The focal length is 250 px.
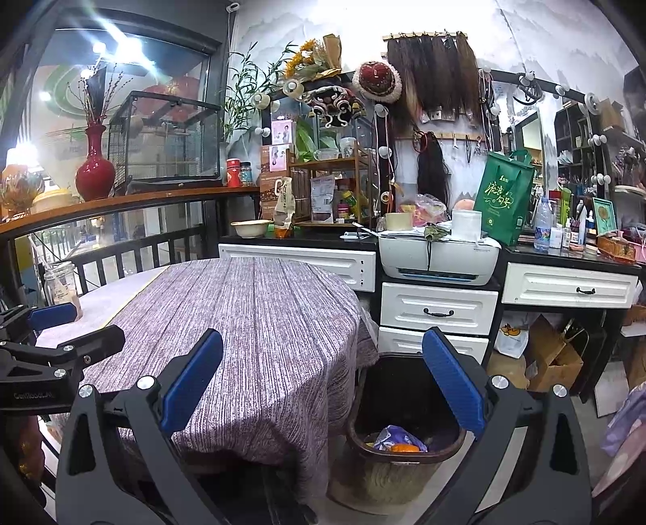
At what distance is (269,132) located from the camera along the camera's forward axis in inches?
51.68

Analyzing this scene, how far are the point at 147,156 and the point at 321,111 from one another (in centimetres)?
98.0

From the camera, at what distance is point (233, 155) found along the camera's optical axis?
1.524 metres

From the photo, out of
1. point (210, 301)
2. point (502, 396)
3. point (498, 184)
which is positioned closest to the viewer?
point (502, 396)

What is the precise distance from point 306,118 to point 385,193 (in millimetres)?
568

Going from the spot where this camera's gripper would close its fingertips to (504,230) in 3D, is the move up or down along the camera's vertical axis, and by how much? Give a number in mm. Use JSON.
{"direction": "up", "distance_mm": 145}

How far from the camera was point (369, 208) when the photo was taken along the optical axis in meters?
1.140

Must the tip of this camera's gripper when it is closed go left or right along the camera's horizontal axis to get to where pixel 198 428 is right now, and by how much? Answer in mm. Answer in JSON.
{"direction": "left", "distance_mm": 121}

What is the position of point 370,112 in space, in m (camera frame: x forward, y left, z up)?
(1.065, -0.226, 0.743)

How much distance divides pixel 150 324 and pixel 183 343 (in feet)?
0.392

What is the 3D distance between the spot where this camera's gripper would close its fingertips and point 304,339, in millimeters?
230

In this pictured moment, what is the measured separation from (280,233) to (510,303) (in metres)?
0.948

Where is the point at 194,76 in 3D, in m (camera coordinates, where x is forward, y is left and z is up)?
(1.471, 1.128, 1.601)

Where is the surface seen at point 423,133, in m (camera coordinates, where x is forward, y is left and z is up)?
(0.971, -0.456, 0.592)

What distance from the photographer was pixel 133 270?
1234 mm

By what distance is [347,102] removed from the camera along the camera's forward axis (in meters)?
1.003

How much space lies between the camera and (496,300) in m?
0.697

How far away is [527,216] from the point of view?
0.831 meters

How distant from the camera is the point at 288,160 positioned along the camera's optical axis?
107.2 centimetres

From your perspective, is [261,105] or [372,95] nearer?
[372,95]

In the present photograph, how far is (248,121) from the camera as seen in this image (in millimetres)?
1396

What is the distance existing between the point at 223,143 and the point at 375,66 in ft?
3.301

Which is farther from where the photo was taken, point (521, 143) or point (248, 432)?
point (521, 143)

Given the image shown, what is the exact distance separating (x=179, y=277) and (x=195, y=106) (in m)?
1.050

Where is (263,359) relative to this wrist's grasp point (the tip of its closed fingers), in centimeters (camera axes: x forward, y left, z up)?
(16.9, 8.0, -9.0)

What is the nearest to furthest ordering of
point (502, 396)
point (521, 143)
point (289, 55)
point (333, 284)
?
1. point (502, 396)
2. point (333, 284)
3. point (521, 143)
4. point (289, 55)

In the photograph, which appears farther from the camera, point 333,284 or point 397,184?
point 397,184
